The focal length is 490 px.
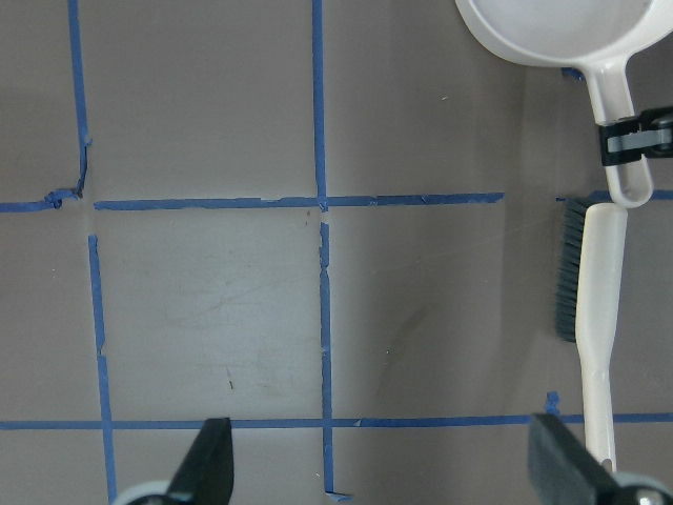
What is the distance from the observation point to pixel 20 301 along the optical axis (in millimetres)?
514

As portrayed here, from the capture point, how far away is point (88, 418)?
530 millimetres

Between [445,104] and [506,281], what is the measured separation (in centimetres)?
19.0

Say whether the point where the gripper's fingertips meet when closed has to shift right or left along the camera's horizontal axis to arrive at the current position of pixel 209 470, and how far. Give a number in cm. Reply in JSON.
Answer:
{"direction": "left", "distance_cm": 4.5}

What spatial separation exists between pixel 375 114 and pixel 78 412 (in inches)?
17.69

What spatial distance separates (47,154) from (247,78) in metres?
0.218

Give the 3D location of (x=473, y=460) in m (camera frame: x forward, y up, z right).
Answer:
(0.530, -0.224, 0.146)

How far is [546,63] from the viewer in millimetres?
452

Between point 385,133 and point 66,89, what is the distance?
1.054ft

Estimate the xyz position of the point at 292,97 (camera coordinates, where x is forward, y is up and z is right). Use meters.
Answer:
(0.484, 0.156, -0.046)

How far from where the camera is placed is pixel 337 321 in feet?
1.683

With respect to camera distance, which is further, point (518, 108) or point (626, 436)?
point (626, 436)

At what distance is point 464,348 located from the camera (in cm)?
51.5

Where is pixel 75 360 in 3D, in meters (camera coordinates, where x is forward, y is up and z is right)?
(0.522, -0.114, -0.283)

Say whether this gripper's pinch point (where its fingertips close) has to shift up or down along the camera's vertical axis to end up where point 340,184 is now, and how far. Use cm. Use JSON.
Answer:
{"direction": "up", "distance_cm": 12.8}

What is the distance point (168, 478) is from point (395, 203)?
1.276 ft

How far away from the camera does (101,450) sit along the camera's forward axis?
0.535 metres

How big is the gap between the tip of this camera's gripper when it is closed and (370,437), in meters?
0.395

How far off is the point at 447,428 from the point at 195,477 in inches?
18.08

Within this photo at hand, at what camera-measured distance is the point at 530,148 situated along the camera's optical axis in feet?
1.602

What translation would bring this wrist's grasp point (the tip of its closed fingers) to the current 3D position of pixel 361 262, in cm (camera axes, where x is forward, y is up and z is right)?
(34.4, 4.9, 1.0)

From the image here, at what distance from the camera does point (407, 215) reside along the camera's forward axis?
0.498 meters

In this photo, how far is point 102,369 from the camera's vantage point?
0.523 m

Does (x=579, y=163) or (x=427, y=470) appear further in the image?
(x=427, y=470)

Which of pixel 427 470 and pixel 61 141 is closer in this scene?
pixel 61 141
